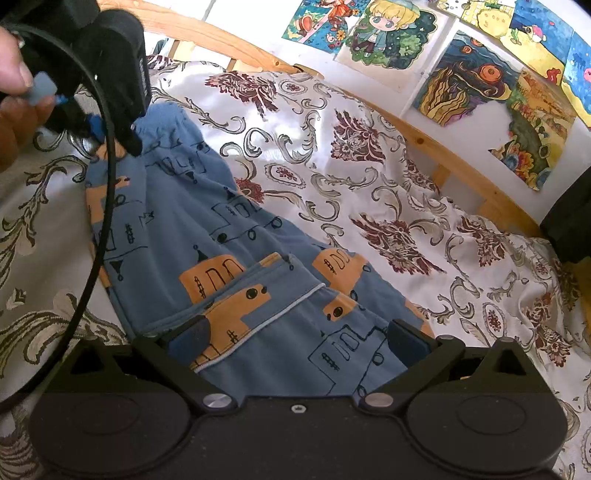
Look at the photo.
Prompt: Is a patterned bedspread visible?
Response: Yes.

Prompt: How far is the point at [129, 189] from me, looking through this camera in mm? Roughly is fine.
Response: ~173mm.

Prompt: Which one is closer to the lens, the point at [428, 236] or the point at [340, 387], in this image?
Response: The point at [340, 387].

